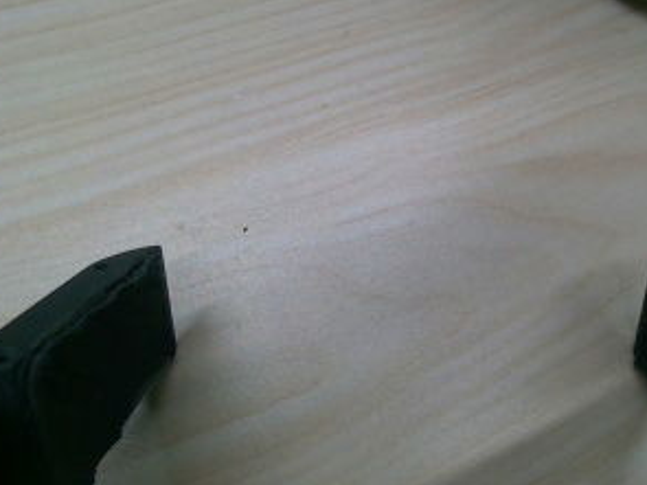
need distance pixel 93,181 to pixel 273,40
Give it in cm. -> 6.2cm
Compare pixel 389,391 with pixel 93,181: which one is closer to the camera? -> Pixel 389,391
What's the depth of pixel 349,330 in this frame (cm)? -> 9.8cm
